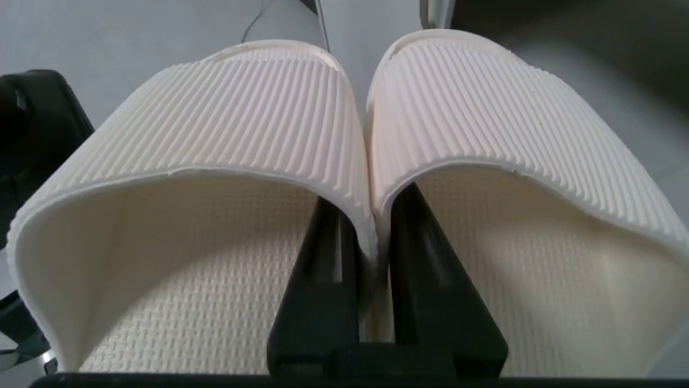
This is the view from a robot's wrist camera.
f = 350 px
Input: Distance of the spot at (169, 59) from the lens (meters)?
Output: About 1.24 meters.
